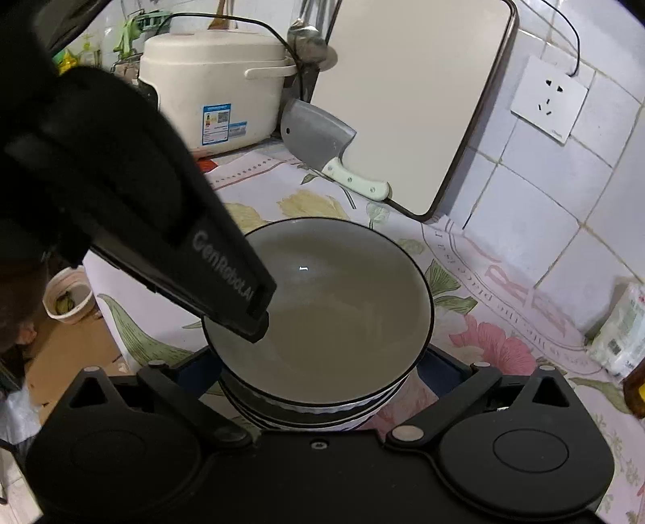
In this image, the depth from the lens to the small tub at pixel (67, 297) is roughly 106.1 centimetres.
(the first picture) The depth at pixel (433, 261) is 34.8 centimetres.
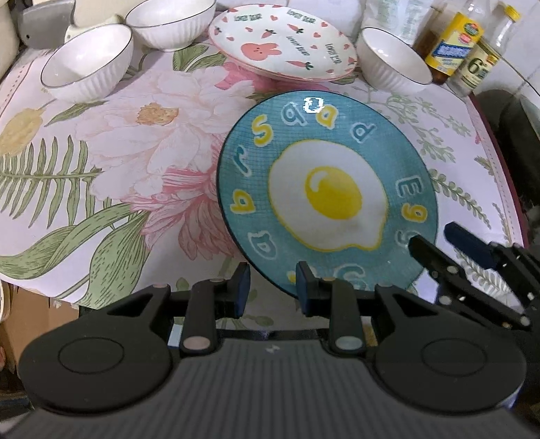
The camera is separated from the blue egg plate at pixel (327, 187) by 23.4 centimetres.
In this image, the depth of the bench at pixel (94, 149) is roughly 21.2 centimetres.
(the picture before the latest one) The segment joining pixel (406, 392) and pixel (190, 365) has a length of 17.8 centimetres.
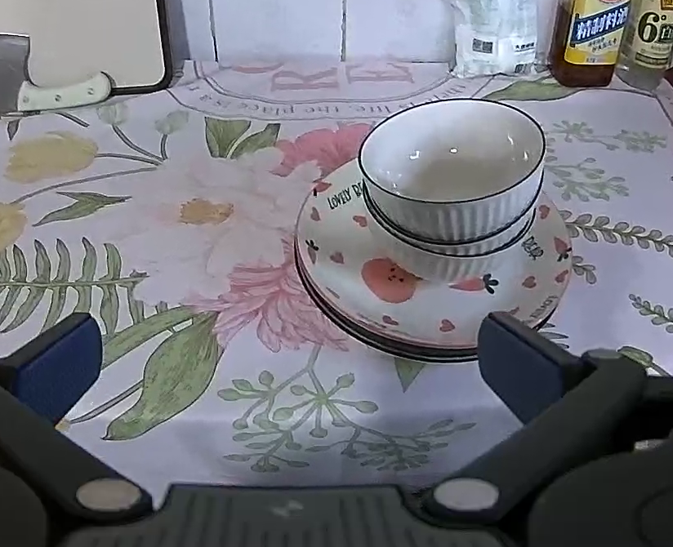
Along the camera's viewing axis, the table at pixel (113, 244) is 47.6 centimetres out.
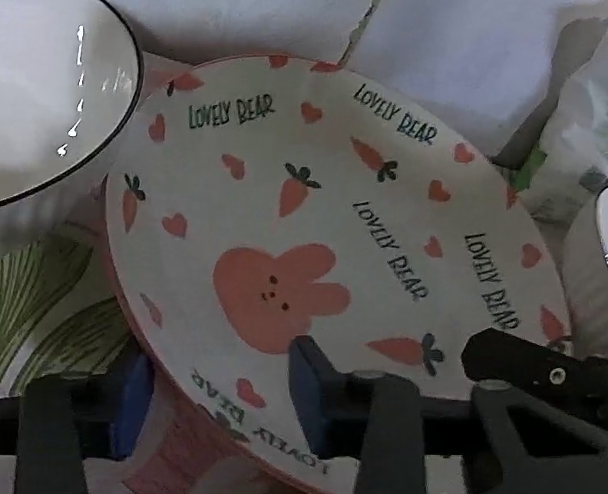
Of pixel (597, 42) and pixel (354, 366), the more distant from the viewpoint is pixel (597, 42).
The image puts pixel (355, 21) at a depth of 26.7 centimetres.
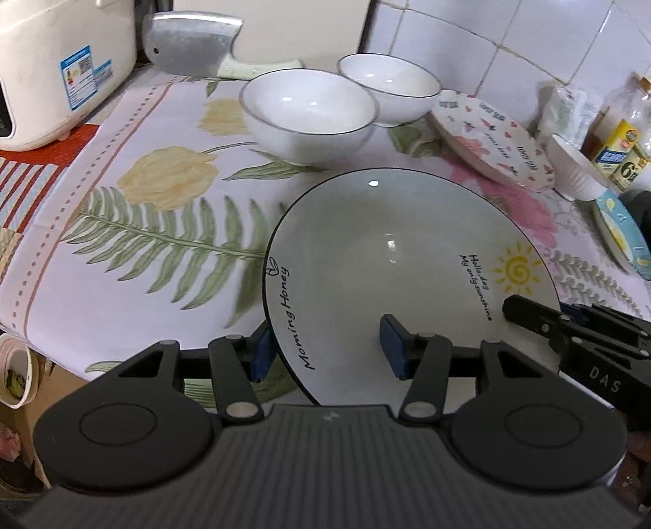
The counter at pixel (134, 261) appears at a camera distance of 17.8 centimetres.
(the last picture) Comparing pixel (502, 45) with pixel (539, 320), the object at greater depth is pixel (502, 45).
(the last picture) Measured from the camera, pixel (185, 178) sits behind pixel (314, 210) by 5.0 centimetres.
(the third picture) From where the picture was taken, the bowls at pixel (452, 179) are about 41.1 centimetres away.
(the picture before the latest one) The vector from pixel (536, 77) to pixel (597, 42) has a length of 4.3 centimetres.
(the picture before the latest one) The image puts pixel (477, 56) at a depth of 28.7 centimetres.
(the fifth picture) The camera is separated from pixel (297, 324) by 13.9 centimetres.
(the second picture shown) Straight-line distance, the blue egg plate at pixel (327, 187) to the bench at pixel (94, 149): 23.4 centimetres.
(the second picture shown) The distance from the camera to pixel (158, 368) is 5.0 centimetres.
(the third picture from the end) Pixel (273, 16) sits 63.4 centimetres from the camera.
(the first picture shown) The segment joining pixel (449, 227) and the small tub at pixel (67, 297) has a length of 153.3 centimetres.
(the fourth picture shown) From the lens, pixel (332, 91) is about 26.3 centimetres away.
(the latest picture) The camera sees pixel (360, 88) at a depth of 25.8 centimetres.
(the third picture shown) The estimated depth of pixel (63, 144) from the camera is 56.3 centimetres.
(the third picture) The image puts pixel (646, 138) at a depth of 59.6 centimetres.
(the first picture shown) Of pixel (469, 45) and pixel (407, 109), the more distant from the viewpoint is pixel (407, 109).
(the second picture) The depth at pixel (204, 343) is 6.2 centimetres.
